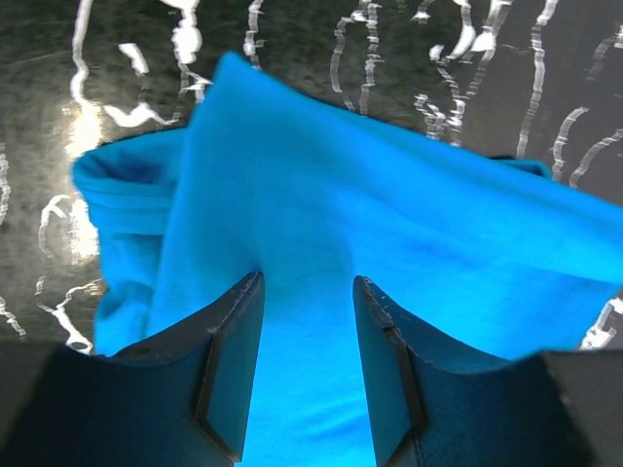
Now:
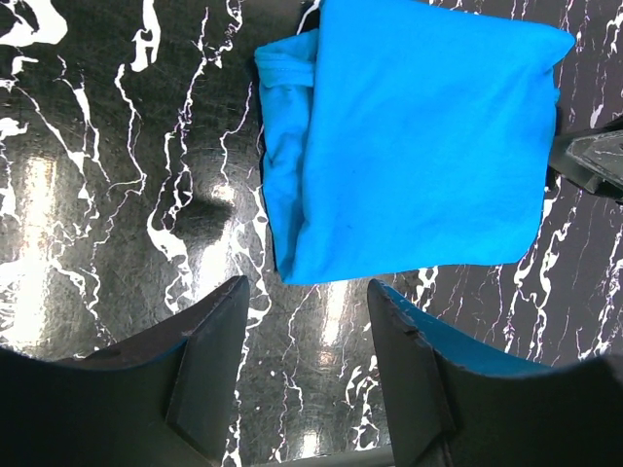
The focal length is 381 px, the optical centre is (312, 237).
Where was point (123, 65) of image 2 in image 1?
out of view
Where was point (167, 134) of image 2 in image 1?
out of view
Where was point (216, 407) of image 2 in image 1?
on the gripper
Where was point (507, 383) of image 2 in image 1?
on the gripper
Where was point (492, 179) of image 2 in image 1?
[485, 266]
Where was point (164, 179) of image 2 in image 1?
out of view
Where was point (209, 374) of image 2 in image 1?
on the gripper
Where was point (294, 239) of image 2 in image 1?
hidden
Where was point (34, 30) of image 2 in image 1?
out of view
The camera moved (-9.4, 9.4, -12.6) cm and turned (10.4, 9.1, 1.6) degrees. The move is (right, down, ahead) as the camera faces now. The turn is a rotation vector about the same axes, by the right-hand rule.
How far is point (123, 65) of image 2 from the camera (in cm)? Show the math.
Same point in image 1: out of view, so can't triangulate
Depth by eye ≈ 21.5 cm
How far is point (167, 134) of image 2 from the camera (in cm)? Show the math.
Same point in image 1: out of view, so can't triangulate
Depth by eye ≈ 23.1 cm
